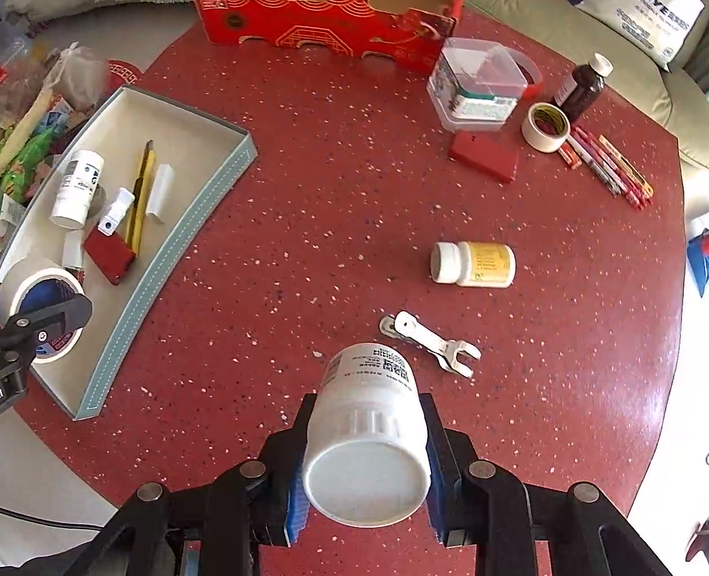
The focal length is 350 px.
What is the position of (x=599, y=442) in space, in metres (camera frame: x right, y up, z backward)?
(0.242, -0.149, -0.255)

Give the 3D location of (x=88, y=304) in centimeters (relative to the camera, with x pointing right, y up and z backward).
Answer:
(-14.6, -0.6, -15.0)

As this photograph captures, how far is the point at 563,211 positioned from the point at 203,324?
0.36 meters

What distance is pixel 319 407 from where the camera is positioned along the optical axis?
9.1 centimetres

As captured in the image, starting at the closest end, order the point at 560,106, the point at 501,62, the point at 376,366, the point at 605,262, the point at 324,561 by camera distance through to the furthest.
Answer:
the point at 376,366
the point at 324,561
the point at 501,62
the point at 605,262
the point at 560,106

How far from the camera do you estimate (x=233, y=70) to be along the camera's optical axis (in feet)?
1.08

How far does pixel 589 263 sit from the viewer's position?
297 millimetres

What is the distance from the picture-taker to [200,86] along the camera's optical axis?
324 millimetres

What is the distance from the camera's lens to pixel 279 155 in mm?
303

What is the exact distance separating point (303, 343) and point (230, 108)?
0.840 feet

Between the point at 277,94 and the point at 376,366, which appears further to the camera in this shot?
the point at 277,94

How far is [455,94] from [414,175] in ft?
0.29

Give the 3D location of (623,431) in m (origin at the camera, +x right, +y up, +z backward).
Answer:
(0.279, -0.144, -0.258)

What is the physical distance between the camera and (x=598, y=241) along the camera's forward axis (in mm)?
304

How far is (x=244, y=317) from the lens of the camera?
26.9cm

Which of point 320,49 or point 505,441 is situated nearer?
point 505,441

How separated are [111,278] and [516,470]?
0.39 metres

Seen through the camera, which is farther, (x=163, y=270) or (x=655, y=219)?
(x=655, y=219)

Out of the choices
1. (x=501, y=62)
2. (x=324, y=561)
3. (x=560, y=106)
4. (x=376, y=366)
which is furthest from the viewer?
(x=560, y=106)

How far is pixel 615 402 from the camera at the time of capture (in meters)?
0.27

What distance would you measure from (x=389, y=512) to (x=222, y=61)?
17.90 inches

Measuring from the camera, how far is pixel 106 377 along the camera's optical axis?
23.5 cm

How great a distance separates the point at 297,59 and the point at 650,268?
0.48m
